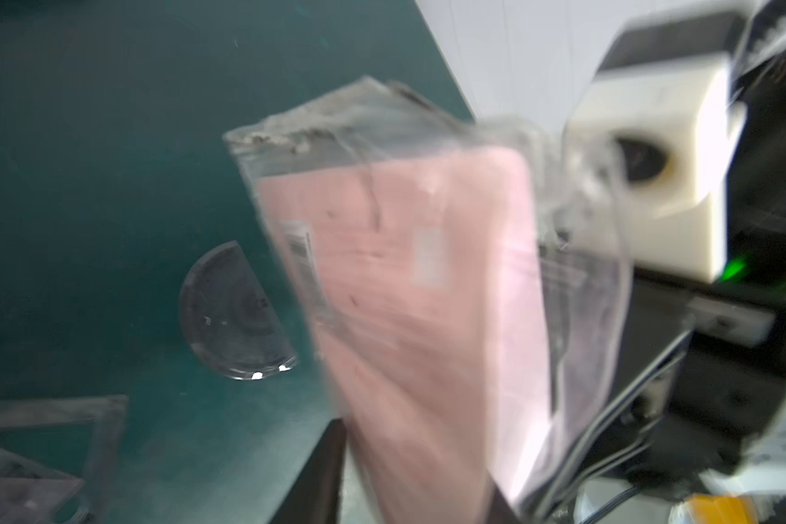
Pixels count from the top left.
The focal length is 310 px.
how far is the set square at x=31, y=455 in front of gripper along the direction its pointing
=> Around 1.1 inches
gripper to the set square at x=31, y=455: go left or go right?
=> Left
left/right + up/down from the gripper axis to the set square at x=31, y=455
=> 6.7 inches left, 2.0 inches down
